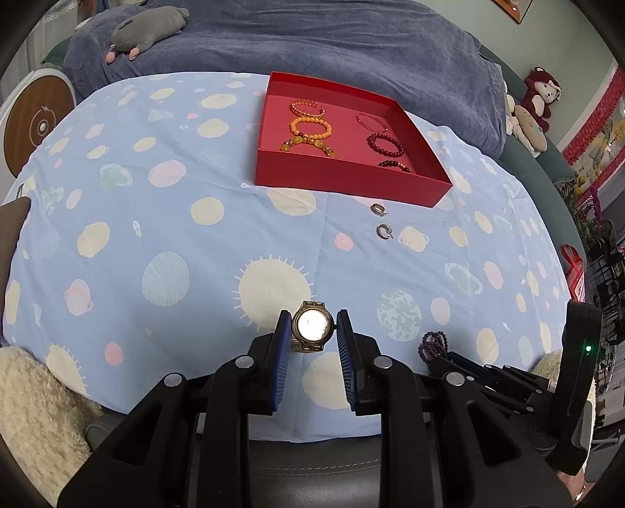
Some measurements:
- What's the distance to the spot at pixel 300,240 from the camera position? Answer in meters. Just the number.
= 0.227
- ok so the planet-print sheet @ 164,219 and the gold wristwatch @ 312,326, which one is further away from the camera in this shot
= planet-print sheet
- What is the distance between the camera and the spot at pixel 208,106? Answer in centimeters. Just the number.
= 30.8
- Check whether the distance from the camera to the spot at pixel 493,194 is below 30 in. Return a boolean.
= True
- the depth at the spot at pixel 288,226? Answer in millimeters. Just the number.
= 231
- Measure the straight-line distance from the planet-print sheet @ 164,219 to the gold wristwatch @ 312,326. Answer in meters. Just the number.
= 0.179
